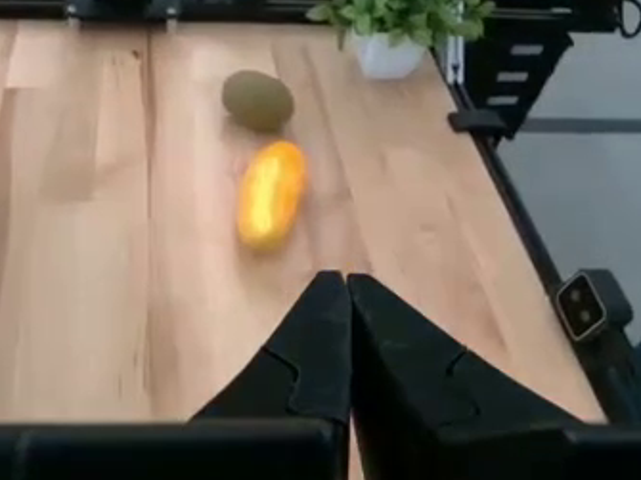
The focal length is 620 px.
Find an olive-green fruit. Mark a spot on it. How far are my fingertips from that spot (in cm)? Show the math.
Where the fingertips would meet: pixel (347, 307), depth ≈ 11.0 cm
Olive-green fruit: pixel (257, 98), depth ≈ 59.0 cm
Ahead = object depth - fingertip depth = 59.0 - 11.0 = 48.0 cm
Right of the fingertips ≈ -4.1 cm
Down from the fingertips ≈ -11.4 cm
Total distance = √(ahead² + right² + down²) = √(48.0² + (-4.1)² + (-11.4)²) = 49.5 cm
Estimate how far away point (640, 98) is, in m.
2.204
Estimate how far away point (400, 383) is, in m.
0.068
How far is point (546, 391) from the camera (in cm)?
47.3
